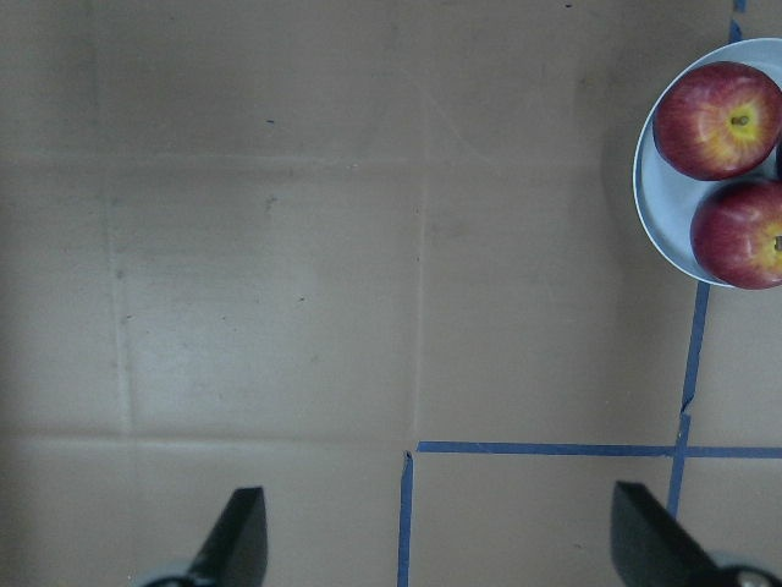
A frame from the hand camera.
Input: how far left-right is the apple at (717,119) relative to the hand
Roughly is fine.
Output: 8 inches right
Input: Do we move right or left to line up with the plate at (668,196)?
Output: Right
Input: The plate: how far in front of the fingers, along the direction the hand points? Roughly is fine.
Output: 11 inches
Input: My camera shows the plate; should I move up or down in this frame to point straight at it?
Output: Up
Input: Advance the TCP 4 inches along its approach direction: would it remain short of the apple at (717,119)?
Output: Yes
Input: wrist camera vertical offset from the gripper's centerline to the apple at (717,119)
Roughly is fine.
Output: 6 inches up
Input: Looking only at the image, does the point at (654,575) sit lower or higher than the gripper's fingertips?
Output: Lower
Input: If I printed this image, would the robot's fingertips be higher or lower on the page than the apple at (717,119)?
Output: Lower
